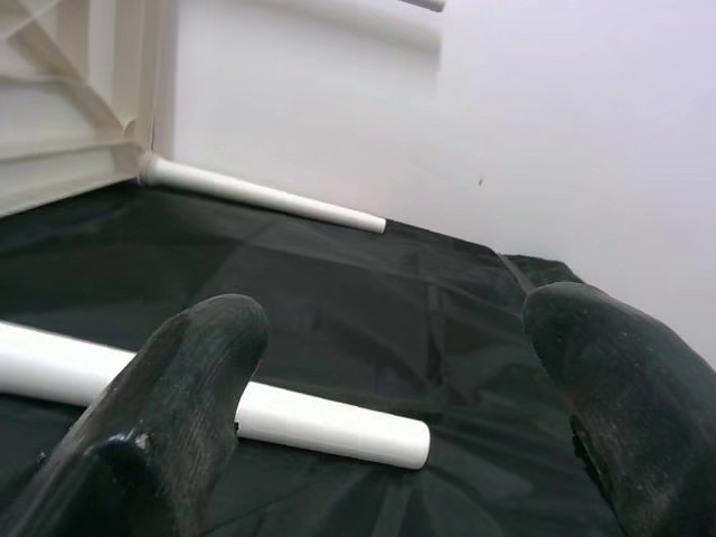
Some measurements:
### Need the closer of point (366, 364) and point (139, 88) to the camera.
point (366, 364)

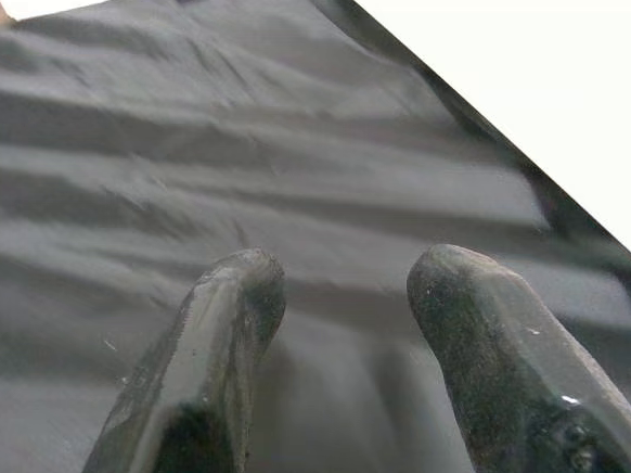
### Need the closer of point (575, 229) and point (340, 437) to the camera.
point (340, 437)

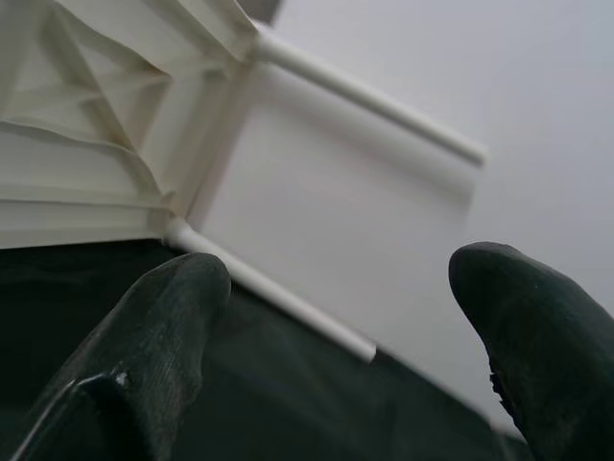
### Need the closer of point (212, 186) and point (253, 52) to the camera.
point (253, 52)

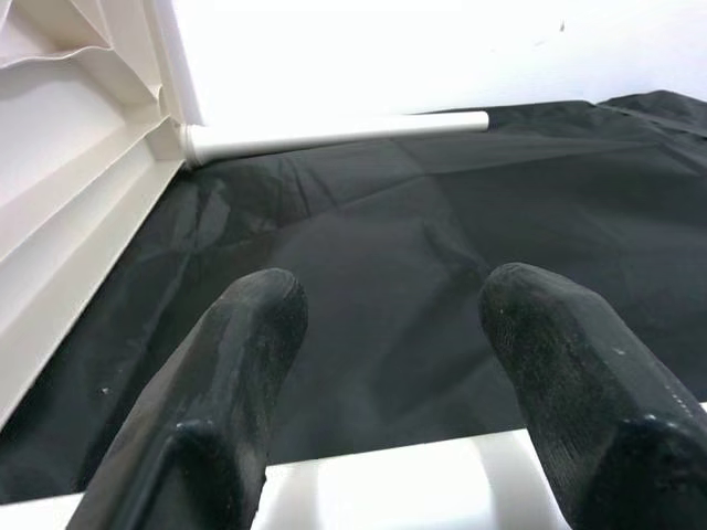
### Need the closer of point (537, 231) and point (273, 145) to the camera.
point (537, 231)

